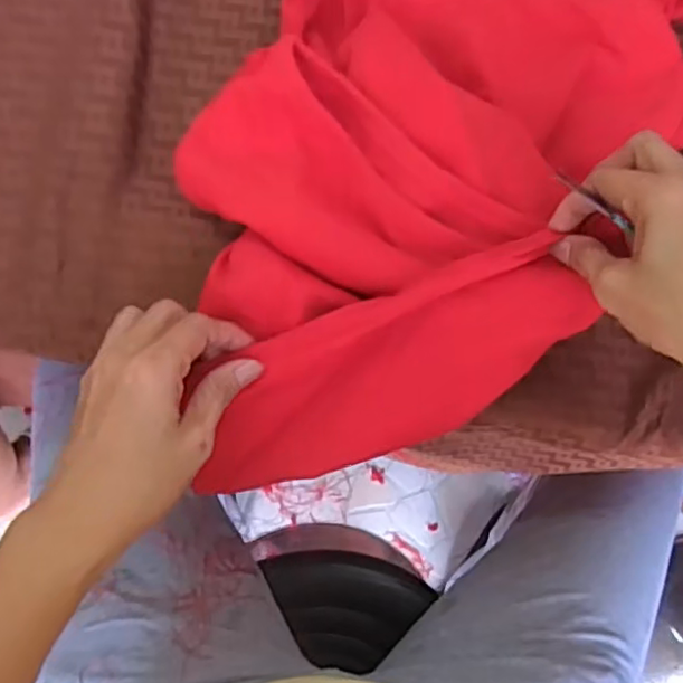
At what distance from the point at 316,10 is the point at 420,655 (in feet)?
1.537

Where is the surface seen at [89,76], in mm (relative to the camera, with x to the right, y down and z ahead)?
(-156, -163, 490)

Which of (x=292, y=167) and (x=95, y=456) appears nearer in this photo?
(x=95, y=456)

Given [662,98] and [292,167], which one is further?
[662,98]

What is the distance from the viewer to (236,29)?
20.80 inches

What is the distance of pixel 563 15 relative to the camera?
488mm

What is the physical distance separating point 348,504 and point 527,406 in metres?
0.652

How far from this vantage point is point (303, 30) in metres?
0.505

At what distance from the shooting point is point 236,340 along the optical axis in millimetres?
412

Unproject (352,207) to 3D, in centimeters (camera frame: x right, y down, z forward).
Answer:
(0.9, -7.5, 43.4)

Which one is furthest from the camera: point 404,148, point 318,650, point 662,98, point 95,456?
point 318,650

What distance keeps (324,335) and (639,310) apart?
17.0 centimetres

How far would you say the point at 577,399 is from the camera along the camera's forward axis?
0.469 metres

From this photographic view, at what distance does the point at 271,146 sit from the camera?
440 mm

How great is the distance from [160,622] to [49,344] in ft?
0.687

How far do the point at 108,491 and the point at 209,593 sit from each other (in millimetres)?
228

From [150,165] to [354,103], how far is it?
0.476 feet

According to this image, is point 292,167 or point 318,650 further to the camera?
point 318,650

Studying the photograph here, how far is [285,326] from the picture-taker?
41.8cm

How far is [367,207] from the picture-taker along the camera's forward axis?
0.434 metres

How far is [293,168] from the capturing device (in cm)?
43.7

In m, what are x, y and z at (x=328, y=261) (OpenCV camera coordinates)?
(-0.005, -0.044, 0.430)

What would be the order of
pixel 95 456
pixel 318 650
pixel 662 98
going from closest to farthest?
pixel 95 456, pixel 662 98, pixel 318 650
